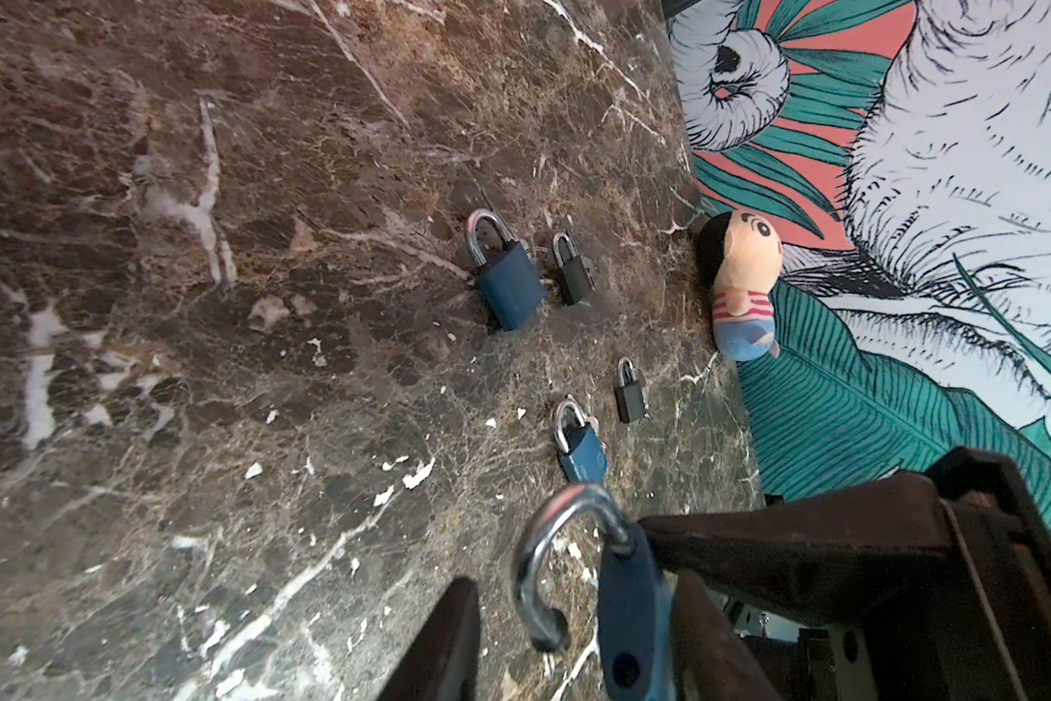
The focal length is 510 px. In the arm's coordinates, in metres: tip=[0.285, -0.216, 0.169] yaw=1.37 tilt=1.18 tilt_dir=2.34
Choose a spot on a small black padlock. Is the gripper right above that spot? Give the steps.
Small black padlock: pixel (574, 270)
Going straight down, the gripper lands at: (518, 600)
Offset right in the image ≈ 0.205 m
Offset up in the image ≈ 0.188 m
Image right, in the arm's axes = (cos(yaw), sin(yaw)) = (cos(1.37), sin(1.37)) = (0.199, 0.980)
Image up, in the arm's axes = (-sin(yaw), cos(yaw)) = (-0.980, 0.199)
Move = offset right * image right + offset up * image up = 0.205 * (0.199, 0.980) + 0.188 * (-0.980, 0.199) = (-0.143, 0.238) m
Target = tip + move = (0.285, -0.216) + (-0.143, 0.238) = (0.142, 0.022) m
Distance to move = sqrt((-0.143)^2 + 0.238^2) = 0.278 m
Lined up (within 0.02 m)? 0.278 >= 0.02, so no
